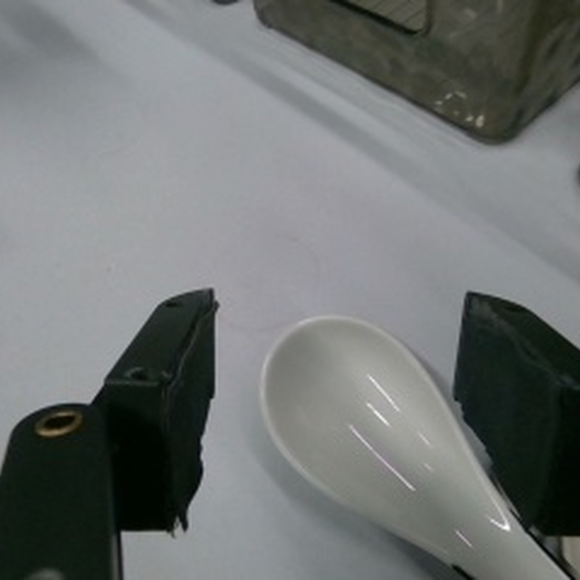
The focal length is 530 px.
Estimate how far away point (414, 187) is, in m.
0.189
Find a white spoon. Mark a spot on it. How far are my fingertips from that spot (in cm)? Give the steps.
Where the fingertips would meet: at (326, 320), depth ≈ 11.2 cm
White spoon: at (361, 421), depth ≈ 14.0 cm
Ahead = object depth − fingertip depth = 14.0 − 11.2 = 2.8 cm
Right of the fingertips ≈ 1.2 cm
Down from the fingertips ≈ 2.9 cm
Straight-line distance = √(ahead² + right² + down²) = √(2.8² + 1.2² + 2.9²) = 4.2 cm
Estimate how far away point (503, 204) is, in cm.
17.8
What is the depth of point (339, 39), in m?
0.220
